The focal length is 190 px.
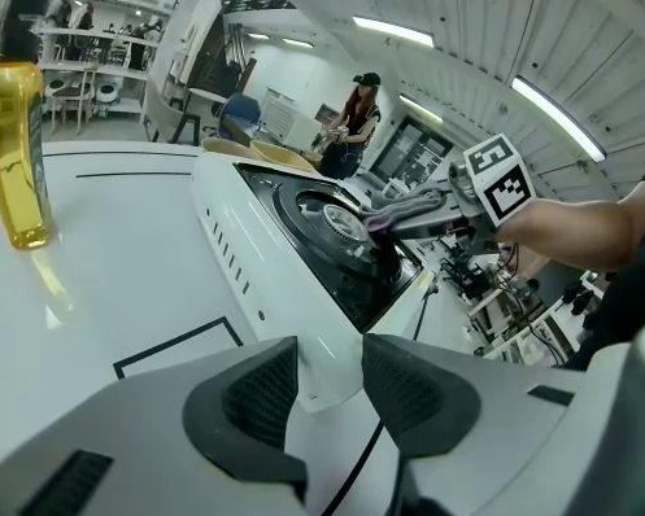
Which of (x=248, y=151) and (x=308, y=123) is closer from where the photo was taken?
(x=248, y=151)

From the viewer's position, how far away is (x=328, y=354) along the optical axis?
0.109 metres

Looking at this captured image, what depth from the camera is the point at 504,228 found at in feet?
0.662

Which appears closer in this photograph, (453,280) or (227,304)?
(227,304)

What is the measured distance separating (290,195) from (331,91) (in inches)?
213.99

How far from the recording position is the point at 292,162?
0.537 meters

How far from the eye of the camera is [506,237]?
0.215 m

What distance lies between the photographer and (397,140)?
16.880ft

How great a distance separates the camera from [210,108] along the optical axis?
2.243m

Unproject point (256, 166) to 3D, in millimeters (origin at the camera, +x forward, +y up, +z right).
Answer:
(183, 93, -69)

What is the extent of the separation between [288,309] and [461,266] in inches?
162.43

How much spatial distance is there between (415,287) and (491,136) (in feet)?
18.456

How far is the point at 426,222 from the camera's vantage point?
0.772 ft

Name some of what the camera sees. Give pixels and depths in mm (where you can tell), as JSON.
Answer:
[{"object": "cloth", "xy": [396, 213], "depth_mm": 255}, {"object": "yellow plastic bottle", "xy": [13, 152]}]

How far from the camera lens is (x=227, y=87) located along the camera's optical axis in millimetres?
2106

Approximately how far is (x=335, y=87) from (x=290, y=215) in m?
5.467

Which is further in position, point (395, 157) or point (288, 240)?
point (395, 157)

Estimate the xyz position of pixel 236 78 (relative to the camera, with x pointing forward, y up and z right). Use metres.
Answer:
(2.093, 2.629, -1.296)
